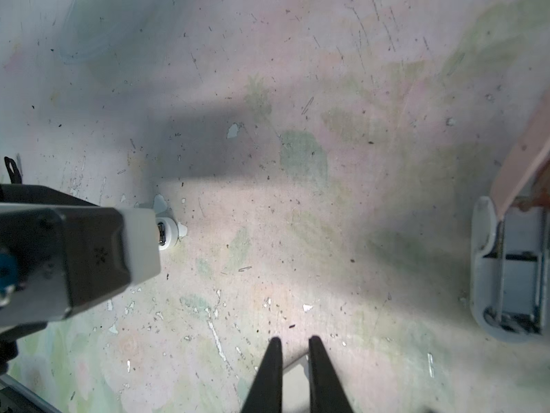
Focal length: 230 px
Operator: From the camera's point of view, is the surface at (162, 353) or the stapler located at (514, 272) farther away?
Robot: the surface at (162, 353)
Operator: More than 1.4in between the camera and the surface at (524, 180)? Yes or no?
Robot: yes
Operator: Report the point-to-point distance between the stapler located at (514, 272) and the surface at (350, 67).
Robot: approx. 5.4in
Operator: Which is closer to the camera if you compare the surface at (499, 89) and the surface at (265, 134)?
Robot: the surface at (499, 89)
